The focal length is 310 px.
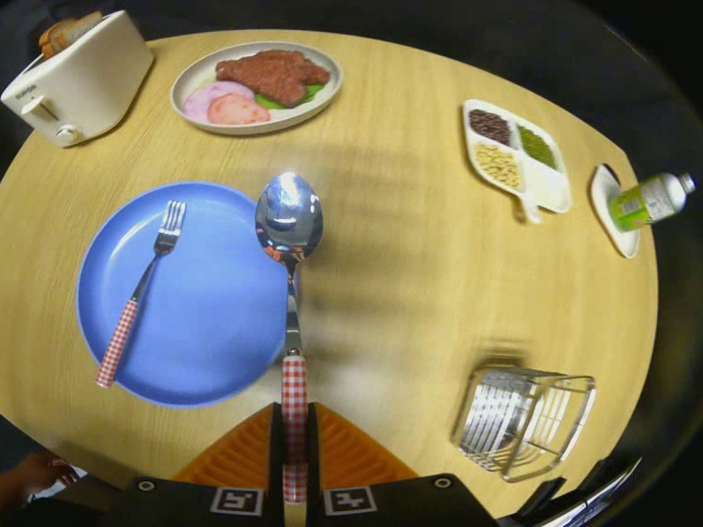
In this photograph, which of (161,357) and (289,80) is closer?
(161,357)

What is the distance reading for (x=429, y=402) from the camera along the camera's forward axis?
0.790 ft

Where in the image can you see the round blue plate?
(212, 310)

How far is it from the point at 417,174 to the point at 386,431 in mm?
278

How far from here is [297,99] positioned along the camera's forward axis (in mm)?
285

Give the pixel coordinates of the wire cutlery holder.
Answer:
(523, 422)

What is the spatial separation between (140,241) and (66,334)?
0.491 ft

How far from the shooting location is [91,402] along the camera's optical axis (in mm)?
194

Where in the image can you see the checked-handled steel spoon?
(289,244)

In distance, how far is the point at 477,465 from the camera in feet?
0.75

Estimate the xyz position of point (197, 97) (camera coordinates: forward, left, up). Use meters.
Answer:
(0.273, 0.163, 0.226)

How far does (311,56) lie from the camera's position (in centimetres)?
30.7

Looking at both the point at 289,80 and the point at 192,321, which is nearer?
the point at 192,321

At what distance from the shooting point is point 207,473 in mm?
67

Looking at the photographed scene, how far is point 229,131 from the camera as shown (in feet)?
0.86

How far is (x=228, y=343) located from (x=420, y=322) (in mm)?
162

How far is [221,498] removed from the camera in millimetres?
52

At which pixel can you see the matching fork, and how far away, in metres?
(123, 332), 0.191 metres

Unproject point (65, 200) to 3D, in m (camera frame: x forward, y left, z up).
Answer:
(0.237, 0.327, 0.097)

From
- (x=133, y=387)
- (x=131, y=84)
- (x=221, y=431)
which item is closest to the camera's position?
(x=133, y=387)

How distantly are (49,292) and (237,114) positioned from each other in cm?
31.0
